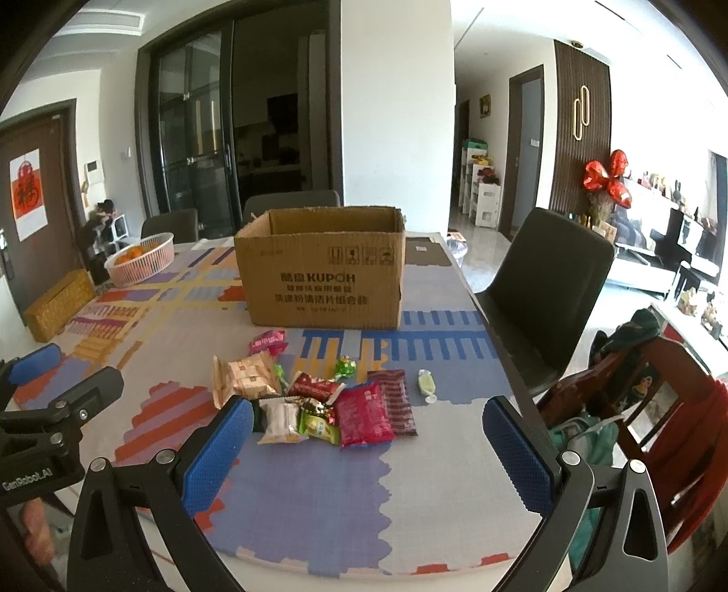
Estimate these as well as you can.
1. How distant is point (455, 528) from point (382, 209) (mm)? Just the number.
449
2. Camera-to-point (402, 511) range (mm)? Just the number.
200
3. Looking at this photo, what's the depth of point (382, 209) (mm)? Just the number.
447
4. Estimate how far point (476, 193) lies from point (176, 196) in the physical scene. Answer in mm. Just the number.
3437
5. Say which is nearer to the lens: point (176, 196) or point (403, 89).
point (403, 89)
